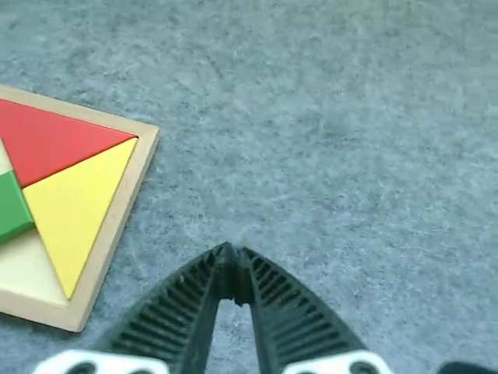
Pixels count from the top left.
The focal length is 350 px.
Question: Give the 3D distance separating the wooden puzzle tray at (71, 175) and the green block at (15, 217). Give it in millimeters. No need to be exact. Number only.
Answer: 35

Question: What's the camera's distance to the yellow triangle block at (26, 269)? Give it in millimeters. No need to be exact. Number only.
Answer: 188

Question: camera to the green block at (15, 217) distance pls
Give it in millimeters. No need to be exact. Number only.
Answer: 189

